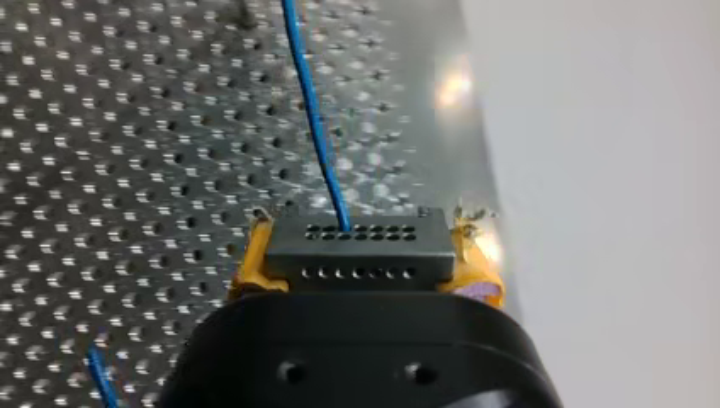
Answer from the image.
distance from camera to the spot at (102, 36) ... 32.2 cm
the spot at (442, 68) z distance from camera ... 33.8 cm
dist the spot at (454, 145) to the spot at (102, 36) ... 23.3 cm
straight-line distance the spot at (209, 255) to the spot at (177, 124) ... 8.3 cm
